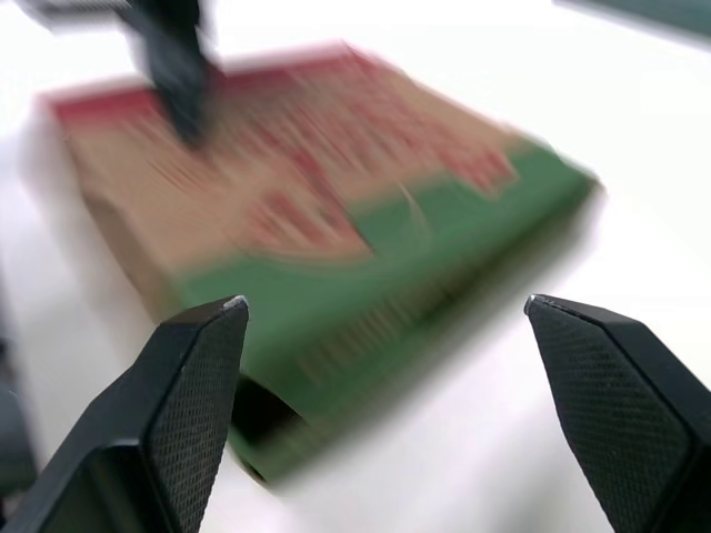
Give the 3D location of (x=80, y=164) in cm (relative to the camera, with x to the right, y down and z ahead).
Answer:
(-12.7, -4.7, 19.8)

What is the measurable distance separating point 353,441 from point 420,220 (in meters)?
0.096

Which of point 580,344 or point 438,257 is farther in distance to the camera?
point 438,257

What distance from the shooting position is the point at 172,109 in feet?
0.642

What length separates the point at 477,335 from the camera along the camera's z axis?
213 millimetres

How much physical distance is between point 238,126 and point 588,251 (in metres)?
0.206

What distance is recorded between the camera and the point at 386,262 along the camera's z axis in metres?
0.163

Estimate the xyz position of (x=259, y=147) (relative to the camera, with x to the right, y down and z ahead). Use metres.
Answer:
(-0.048, -0.059, 0.214)

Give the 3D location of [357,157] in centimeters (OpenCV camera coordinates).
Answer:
(0.0, -5.5, 21.6)

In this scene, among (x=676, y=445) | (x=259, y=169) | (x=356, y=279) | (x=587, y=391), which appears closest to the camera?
(x=676, y=445)

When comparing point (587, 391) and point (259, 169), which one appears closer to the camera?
point (587, 391)

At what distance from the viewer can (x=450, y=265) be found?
0.171 m

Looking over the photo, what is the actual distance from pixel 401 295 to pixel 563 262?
135 millimetres

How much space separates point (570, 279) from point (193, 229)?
0.195 meters

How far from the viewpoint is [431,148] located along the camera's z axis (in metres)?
0.229

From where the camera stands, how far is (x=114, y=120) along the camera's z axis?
0.709 ft

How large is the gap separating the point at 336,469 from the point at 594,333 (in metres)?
0.126

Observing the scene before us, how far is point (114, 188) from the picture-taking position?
0.596 ft

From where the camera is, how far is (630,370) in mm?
66

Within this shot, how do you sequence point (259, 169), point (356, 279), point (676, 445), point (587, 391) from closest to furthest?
point (676, 445), point (587, 391), point (356, 279), point (259, 169)

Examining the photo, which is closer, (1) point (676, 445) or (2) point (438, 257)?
(1) point (676, 445)

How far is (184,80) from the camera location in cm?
19.5

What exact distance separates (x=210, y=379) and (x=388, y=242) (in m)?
0.107
